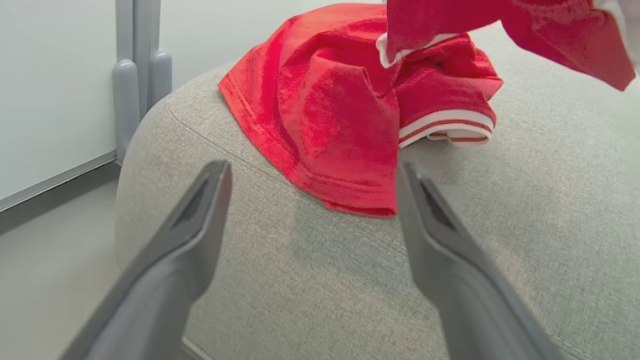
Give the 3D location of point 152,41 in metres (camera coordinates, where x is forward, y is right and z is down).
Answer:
(0.625, -0.263, -0.219)

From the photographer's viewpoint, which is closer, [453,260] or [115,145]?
[453,260]

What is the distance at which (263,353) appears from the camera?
0.348 meters

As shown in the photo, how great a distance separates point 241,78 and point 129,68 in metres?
0.329

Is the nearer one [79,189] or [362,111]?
[362,111]

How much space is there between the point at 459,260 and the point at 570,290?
9.74 inches

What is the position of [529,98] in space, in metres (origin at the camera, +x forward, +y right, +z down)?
(0.482, 0.244, -0.096)

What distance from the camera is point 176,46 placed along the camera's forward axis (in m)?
0.683

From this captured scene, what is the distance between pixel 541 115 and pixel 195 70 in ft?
1.894

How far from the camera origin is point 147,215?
1.203 feet

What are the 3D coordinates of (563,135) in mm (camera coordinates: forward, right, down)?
(424, 248, -46)

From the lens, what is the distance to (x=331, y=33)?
0.317 metres

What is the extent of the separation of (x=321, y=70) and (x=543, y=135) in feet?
0.808

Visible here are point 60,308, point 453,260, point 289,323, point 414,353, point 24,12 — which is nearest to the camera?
point 453,260

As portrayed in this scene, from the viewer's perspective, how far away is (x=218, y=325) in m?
0.368

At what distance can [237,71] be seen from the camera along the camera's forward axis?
14.63 inches

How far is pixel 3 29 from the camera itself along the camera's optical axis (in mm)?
433

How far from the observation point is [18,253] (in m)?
0.561

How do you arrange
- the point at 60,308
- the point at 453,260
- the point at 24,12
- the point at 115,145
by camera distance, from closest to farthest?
the point at 453,260 < the point at 24,12 < the point at 60,308 < the point at 115,145

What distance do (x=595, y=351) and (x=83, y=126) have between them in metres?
0.649

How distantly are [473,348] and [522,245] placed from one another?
25.4 centimetres

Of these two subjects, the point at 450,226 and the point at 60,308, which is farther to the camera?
the point at 60,308

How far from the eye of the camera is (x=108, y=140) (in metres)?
0.652
